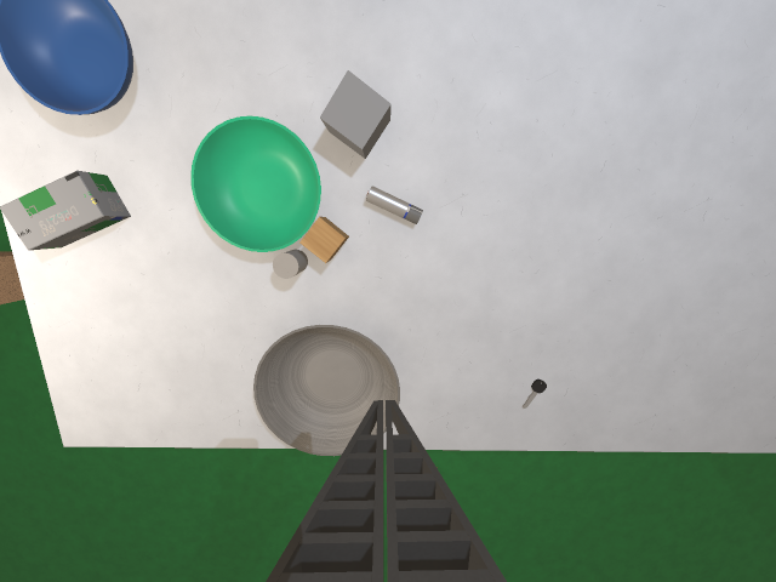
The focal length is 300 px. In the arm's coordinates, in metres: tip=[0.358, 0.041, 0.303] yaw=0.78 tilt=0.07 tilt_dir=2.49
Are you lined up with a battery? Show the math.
Battery: pixel (394, 205)
Where the gripper would land: (385, 280)
Error right in the picture: about 0.010 m
Error up in the picture: about 0.090 m
Picture right, in the arm's axes = (cos(yaw), sin(yaw)) = (cos(0.78), sin(0.78)) = (0.711, 0.703)
Picture up, in the arm's axes = (-sin(yaw), cos(yaw)) = (-0.703, 0.711)
Move = error right * picture right + error up * picture up = 0.010 * (0.711, 0.703) + 0.090 * (-0.703, 0.711) = (-0.056, 0.071) m
Target = tip + move = (0.358, 0.041) + (-0.056, 0.071) = (0.302, 0.112) m
Length of the move = sqrt((-0.056)^2 + 0.071^2) = 0.090 m
Lined up (within 0.02 m)? 0.090 >= 0.02, so no
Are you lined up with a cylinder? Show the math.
Cylinder: pixel (290, 263)
Where the gripper would land: (385, 280)
Error right in the picture: about -0.104 m
Error up in the picture: about 0.027 m
Picture right, in the arm's axes = (cos(yaw), sin(yaw)) = (cos(0.78), sin(0.78)) = (0.711, 0.703)
Picture up, in the arm's axes = (-sin(yaw), cos(yaw)) = (-0.703, 0.711)
Move = error right * picture right + error up * picture up = -0.104 * (0.711, 0.703) + 0.027 * (-0.703, 0.711) = (-0.093, -0.054) m
Target = tip + move = (0.358, 0.041) + (-0.093, -0.054) = (0.265, -0.013) m
Length of the move = sqrt((-0.093)^2 + (-0.054)^2) = 0.108 m
Lined up (within 0.02 m)? 0.108 >= 0.02, so no
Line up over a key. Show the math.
Key: pixel (536, 388)
Where the gripper would land: (385, 280)
Error right in the picture: about 0.204 m
Error up in the picture: about -0.150 m
Picture right, in the arm's axes = (cos(yaw), sin(yaw)) = (cos(0.78), sin(0.78)) = (0.711, 0.703)
Picture up, in the arm's axes = (-sin(yaw), cos(yaw)) = (-0.703, 0.711)
Move = error right * picture right + error up * picture up = 0.204 * (0.711, 0.703) + (-0.150) * (-0.703, 0.711) = (0.250, 0.037) m
Target = tip + move = (0.358, 0.041) + (0.250, 0.037) = (0.608, 0.078) m
Length of the move = sqrt(0.250^2 + 0.037^2) = 0.253 m
Lined up to begin with (within 0.02 m)? 0.253 >= 0.02, so no
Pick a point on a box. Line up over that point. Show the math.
Box: pixel (66, 210)
Where the gripper would land: (385, 280)
Error right in the picture: about -0.341 m
Error up in the picture: about 0.084 m
Picture right, in the arm's axes = (cos(yaw), sin(yaw)) = (cos(0.78), sin(0.78)) = (0.711, 0.703)
Picture up, in the arm's axes = (-sin(yaw), cos(yaw)) = (-0.703, 0.711)
Move = error right * picture right + error up * picture up = -0.341 * (0.711, 0.703) + 0.084 * (-0.703, 0.711) = (-0.302, -0.180) m
Target = tip + move = (0.358, 0.041) + (-0.302, -0.180) = (0.056, -0.139) m
Length of the move = sqrt((-0.302)^2 + (-0.180)^2) = 0.352 m
Lined up to begin with (within 0.02 m)? 0.352 >= 0.02, so no
